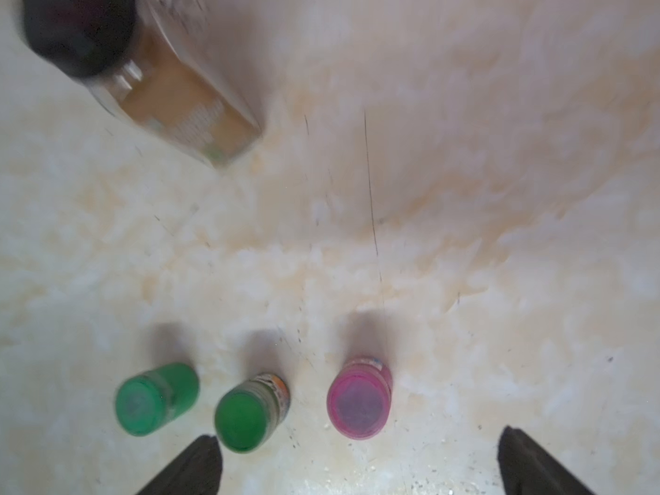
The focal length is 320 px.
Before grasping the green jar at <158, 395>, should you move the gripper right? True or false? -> False
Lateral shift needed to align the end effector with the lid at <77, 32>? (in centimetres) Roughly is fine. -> Best guess: 10 cm left.
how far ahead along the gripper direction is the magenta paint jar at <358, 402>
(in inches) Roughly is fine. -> Approx. 2 in.
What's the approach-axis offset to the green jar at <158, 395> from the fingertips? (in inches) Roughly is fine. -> 3 in more.
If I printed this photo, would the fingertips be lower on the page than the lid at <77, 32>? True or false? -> True.
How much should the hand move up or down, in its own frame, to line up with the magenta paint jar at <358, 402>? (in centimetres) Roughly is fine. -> Move the gripper 4 cm down.
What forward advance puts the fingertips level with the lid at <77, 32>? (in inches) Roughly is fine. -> I'd say 3 in.
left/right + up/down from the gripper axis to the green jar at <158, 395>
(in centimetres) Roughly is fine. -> Shift 12 cm left and 5 cm down.
